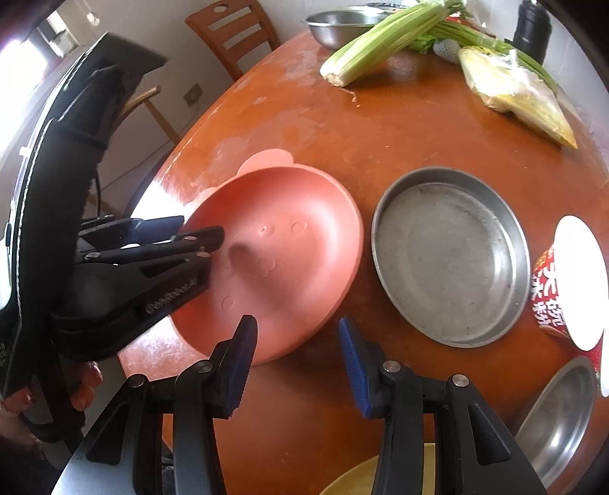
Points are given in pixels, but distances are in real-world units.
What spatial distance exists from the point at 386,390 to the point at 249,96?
0.353 m

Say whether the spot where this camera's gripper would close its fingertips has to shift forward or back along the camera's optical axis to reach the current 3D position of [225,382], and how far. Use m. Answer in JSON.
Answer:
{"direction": "back", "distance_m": 0.060}

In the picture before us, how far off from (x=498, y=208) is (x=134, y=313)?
9.51 inches

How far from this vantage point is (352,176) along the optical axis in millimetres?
189

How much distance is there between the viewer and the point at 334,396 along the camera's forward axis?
13.8cm

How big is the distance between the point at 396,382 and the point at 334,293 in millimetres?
74

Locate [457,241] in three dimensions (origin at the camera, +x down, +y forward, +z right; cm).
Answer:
(-1.5, 15.3, 12.2)

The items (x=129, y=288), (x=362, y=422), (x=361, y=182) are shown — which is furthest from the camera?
(x=361, y=182)

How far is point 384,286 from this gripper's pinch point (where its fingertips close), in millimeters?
53

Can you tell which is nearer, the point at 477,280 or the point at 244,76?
the point at 477,280

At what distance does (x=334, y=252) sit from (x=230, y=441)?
0.165 meters

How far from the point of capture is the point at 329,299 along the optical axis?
0.135 m

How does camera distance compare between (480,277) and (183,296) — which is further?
(480,277)

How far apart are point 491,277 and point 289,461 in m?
0.207

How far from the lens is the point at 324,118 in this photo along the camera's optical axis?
0.221 meters

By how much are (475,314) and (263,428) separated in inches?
6.88

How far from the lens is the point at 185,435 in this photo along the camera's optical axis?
0.141 ft

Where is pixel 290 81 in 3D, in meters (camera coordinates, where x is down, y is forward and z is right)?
(-0.254, 0.263, -0.014)

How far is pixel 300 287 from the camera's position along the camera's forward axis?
0.157m

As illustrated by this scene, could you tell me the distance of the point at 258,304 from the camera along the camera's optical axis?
0.525ft

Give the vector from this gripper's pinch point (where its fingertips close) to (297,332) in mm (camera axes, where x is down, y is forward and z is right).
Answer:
(6, 5, -3)

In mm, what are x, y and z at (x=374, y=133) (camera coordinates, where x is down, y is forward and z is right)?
(-127, 202, 74)

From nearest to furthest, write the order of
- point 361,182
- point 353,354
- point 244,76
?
point 353,354, point 361,182, point 244,76

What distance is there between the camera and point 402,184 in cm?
15.7

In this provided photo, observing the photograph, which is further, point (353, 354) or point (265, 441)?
point (265, 441)

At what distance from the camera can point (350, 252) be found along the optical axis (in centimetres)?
14.1

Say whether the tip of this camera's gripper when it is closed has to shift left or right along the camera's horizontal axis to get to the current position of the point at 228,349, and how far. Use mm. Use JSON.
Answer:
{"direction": "left", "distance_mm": 29}
